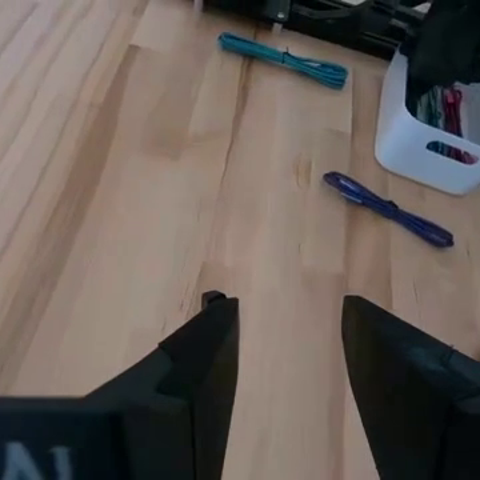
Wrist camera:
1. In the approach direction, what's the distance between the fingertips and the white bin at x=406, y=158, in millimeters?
Roughly 392mm.
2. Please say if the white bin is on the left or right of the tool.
Right, I think.
